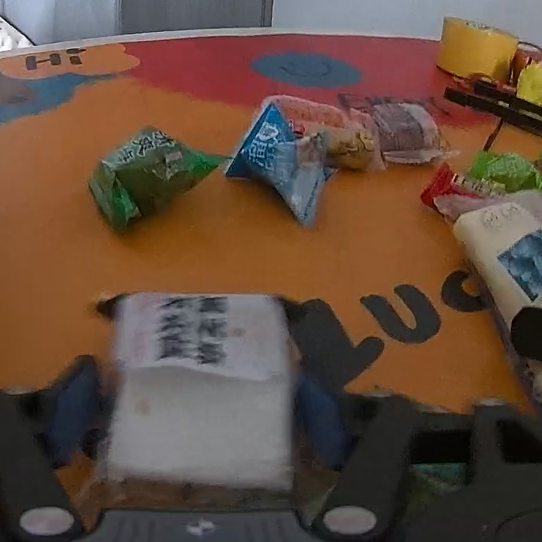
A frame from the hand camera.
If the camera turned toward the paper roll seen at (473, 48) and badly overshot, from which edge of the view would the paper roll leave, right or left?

left

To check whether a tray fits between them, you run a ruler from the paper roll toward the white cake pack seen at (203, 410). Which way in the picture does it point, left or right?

left

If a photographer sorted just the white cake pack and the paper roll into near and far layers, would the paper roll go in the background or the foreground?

the background

